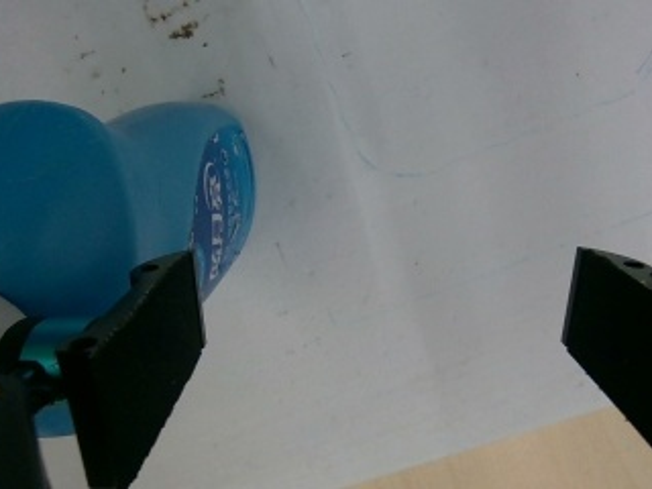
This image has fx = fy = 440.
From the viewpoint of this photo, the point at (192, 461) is 31.4 centimetres away.
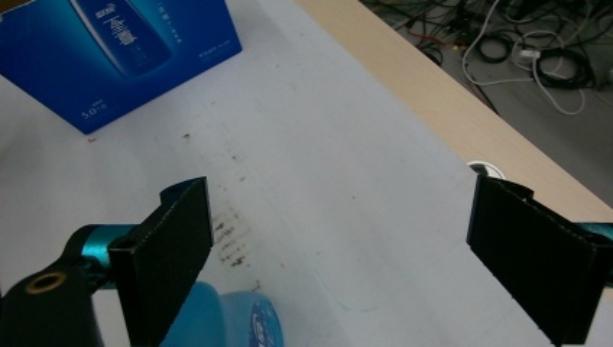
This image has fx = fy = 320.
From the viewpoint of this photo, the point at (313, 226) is 33.9 centimetres away.
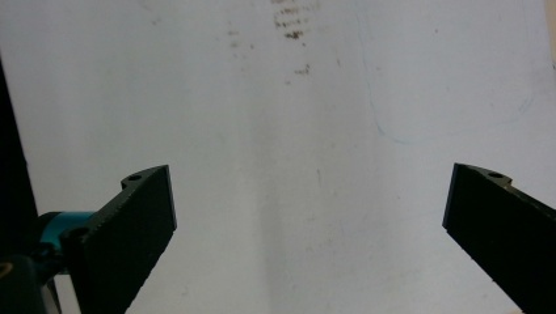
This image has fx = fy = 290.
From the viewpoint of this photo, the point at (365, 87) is 26.7 centimetres away.
